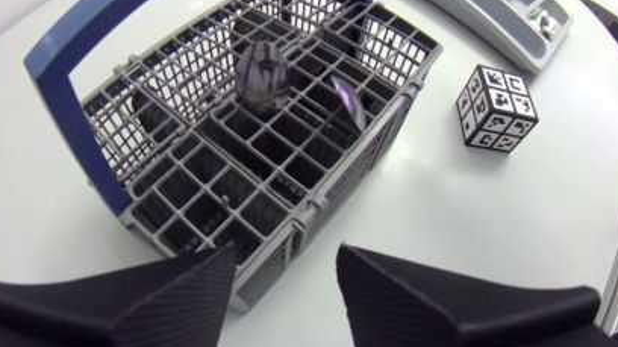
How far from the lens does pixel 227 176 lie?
15.9 centimetres

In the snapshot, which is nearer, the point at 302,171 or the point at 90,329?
the point at 90,329

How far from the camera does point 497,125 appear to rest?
29.2cm

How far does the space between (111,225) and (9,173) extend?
0.160 m

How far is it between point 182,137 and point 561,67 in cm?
55.4

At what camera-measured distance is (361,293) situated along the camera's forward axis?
88mm

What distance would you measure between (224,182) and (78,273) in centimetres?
19.2

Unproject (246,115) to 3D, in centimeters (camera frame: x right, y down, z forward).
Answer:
(-3.3, -3.0, 17.5)

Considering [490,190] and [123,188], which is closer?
[123,188]

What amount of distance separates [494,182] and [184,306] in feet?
1.065

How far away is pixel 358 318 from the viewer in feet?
0.297

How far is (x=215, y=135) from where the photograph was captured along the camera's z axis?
171 millimetres

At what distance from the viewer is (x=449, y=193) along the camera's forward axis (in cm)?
30.1

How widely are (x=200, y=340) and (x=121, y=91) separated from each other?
0.167m

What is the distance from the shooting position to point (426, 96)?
0.354m

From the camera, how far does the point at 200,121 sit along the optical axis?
170 mm

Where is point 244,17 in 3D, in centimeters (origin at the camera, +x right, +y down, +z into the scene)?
(-4.3, -10.8, 21.7)

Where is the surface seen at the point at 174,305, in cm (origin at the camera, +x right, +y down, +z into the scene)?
(-2.6, 2.7, 6.2)

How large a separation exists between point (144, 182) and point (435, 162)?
25.8 cm

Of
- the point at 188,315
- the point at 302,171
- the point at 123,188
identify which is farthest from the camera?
the point at 302,171

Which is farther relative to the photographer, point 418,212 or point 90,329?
point 418,212

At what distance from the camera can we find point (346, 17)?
0.724ft

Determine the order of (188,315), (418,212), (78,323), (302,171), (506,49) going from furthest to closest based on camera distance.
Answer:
(506,49) → (418,212) → (302,171) → (188,315) → (78,323)
